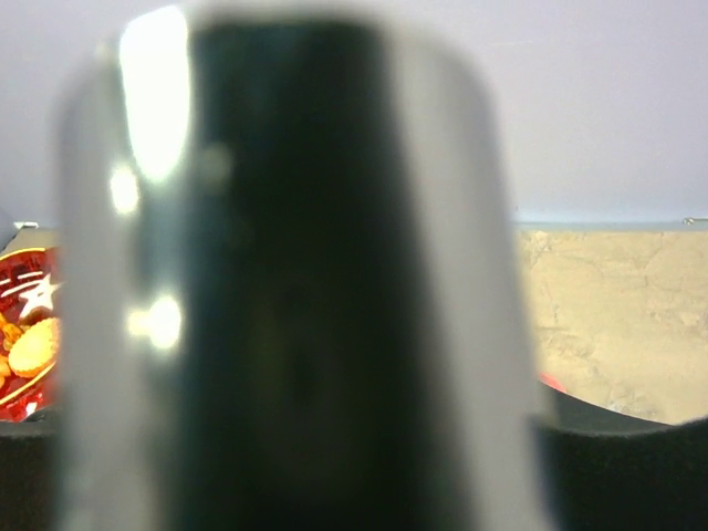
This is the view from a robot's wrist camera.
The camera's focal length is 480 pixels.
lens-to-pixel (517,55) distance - 54.1 centimeters
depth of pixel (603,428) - 6.3 centimeters
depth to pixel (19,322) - 36.0 centimeters
